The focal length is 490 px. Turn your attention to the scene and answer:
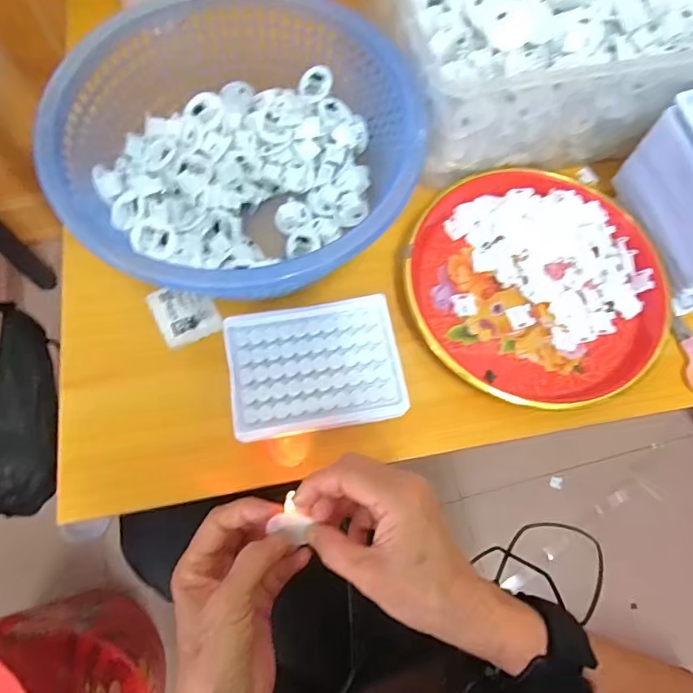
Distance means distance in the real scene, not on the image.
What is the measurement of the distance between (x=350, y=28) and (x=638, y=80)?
23.1 centimetres

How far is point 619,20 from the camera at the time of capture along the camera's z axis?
355 millimetres

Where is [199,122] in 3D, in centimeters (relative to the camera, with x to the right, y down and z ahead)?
(-12.3, -18.8, 40.9)

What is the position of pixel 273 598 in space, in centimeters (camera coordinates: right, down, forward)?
(-4.9, 16.8, 33.2)

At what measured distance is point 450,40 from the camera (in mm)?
344

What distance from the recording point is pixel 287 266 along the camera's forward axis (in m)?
0.33

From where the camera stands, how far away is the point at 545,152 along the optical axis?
1.465 feet

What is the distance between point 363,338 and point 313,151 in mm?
181

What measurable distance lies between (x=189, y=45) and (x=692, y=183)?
43.5cm

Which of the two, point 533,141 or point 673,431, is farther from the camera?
point 673,431

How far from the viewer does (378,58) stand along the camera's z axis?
0.39m

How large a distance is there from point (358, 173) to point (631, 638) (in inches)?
33.32

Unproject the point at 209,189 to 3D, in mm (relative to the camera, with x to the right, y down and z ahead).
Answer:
(-115, -132, 410)

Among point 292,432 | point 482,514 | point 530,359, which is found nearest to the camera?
point 292,432

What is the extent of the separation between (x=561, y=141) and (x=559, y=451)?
23.70 inches

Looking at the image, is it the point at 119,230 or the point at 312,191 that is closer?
the point at 119,230

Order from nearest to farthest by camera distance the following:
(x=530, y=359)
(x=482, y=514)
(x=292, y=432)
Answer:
(x=292, y=432) → (x=530, y=359) → (x=482, y=514)

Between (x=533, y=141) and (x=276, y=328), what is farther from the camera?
(x=533, y=141)

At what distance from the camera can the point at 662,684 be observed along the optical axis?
0.917 ft

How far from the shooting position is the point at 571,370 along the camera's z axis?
0.41 metres

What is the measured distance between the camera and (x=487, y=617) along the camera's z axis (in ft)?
0.89

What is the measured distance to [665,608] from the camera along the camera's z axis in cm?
82.3

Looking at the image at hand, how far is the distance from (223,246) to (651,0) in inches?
14.84
